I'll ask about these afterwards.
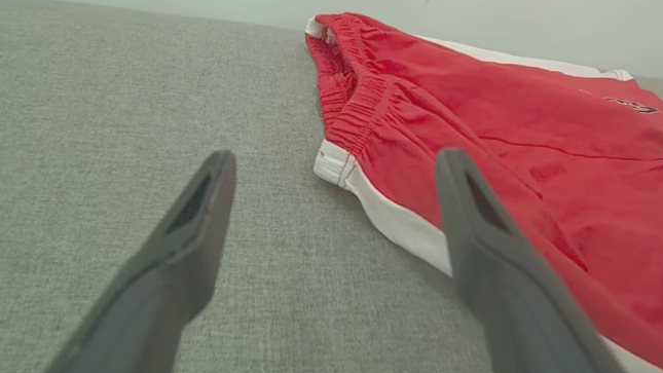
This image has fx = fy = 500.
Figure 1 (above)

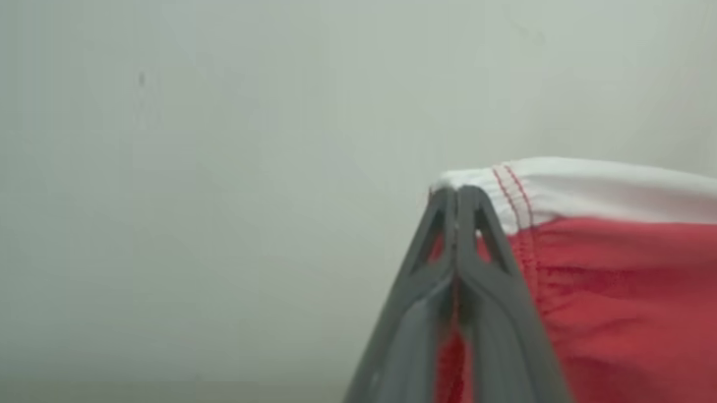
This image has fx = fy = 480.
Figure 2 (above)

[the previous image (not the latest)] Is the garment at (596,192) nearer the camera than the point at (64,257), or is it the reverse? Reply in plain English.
Should be the point at (64,257).

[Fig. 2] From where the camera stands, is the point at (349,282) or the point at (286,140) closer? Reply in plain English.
The point at (286,140) sits closer.

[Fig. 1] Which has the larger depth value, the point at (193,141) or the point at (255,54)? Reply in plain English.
The point at (255,54) is further away.

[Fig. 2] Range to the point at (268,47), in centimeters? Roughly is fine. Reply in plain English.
I'd estimate 56 centimetres.

